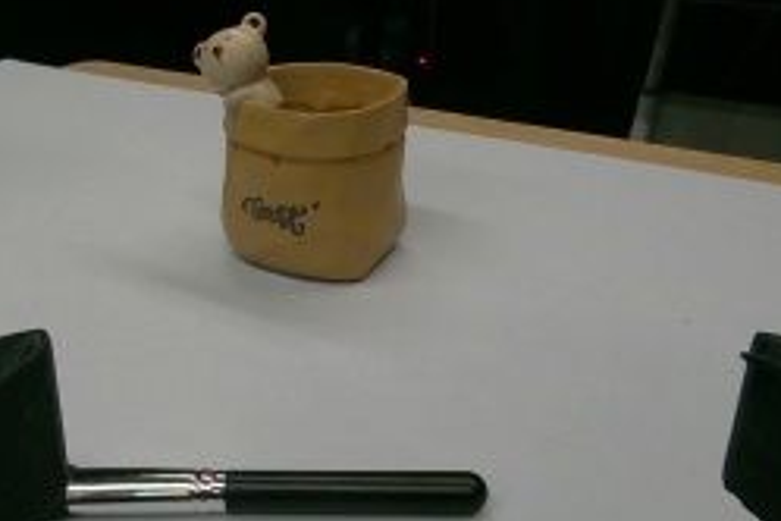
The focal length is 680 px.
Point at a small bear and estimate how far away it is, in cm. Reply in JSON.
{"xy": [227, 54], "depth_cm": 26.3}
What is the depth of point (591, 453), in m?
0.212
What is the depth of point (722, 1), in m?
1.386
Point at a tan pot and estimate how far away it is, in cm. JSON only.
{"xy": [315, 149], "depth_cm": 26.5}
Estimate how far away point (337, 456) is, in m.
0.215
